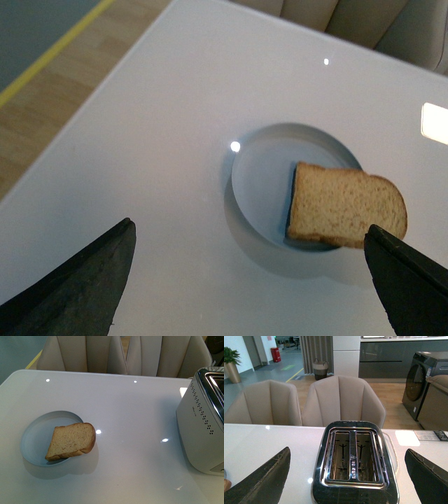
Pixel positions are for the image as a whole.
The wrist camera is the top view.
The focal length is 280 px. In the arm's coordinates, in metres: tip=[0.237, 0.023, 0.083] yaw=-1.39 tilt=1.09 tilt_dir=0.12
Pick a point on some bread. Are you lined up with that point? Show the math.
Bread: at (343, 205)
Where the gripper would land if lowered straight down: (198, 309)
Offset right in the picture ~ 0.178 m
Offset up in the picture ~ 0.121 m
Picture right, in the arm's axes = (cos(yaw), sin(yaw)) = (cos(-1.39), sin(-1.39)) = (0.180, -0.984)
Picture up, in the arm's axes = (-sin(yaw), cos(yaw)) = (0.984, 0.180)
Move = offset right * picture right + offset up * picture up = 0.178 * (0.180, -0.984) + 0.121 * (0.984, 0.180) = (0.151, -0.153) m
Goal = tip + move = (0.237, 0.023) + (0.151, -0.153) = (0.388, -0.130) m
Distance to move = sqrt(0.151**2 + (-0.153)**2) = 0.215 m
Lined up (within 0.02 m)? 0.215 >= 0.02, so no
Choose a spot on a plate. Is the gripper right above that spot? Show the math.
Plate: at (262, 178)
Where the gripper would land if lowered straight down: (198, 309)
Offset right in the picture ~ 0.082 m
Offset up in the picture ~ 0.172 m
Picture right, in the arm's axes = (cos(yaw), sin(yaw)) = (cos(-1.39), sin(-1.39)) = (0.180, -0.984)
Picture up, in the arm's axes = (-sin(yaw), cos(yaw)) = (0.984, 0.180)
Move = offset right * picture right + offset up * picture up = 0.082 * (0.180, -0.984) + 0.172 * (0.984, 0.180) = (0.184, -0.050) m
Goal = tip + move = (0.237, 0.023) + (0.184, -0.050) = (0.421, -0.027) m
Distance to move = sqrt(0.184**2 + (-0.050)**2) = 0.191 m
Lined up (within 0.02 m)? 0.191 >= 0.02, so no
